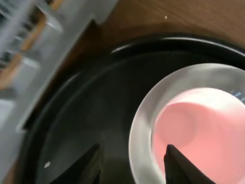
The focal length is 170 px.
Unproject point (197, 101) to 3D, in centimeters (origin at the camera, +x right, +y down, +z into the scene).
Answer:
(9.5, 1.2, 20.3)

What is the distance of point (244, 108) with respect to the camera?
0.197m

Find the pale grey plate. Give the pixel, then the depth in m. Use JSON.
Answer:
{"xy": [144, 123], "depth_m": 0.198}

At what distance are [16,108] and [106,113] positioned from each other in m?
0.094

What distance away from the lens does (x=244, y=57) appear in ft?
0.633

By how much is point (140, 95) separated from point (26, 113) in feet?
0.421

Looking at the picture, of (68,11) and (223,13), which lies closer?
(68,11)

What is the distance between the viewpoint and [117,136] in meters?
0.207

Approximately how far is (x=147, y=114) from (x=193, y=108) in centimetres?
6.0

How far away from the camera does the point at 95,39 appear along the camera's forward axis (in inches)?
8.76

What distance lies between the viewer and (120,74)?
0.215 meters

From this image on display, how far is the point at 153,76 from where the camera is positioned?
21.3 cm

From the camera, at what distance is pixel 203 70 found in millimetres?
197

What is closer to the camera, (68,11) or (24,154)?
(68,11)

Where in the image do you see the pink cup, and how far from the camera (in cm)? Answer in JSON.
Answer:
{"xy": [210, 133], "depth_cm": 20.0}

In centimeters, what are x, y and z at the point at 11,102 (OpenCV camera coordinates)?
(-10.0, 0.9, 15.4)

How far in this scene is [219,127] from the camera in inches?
7.87

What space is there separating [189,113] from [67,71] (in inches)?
6.36

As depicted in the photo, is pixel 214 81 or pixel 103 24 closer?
pixel 214 81
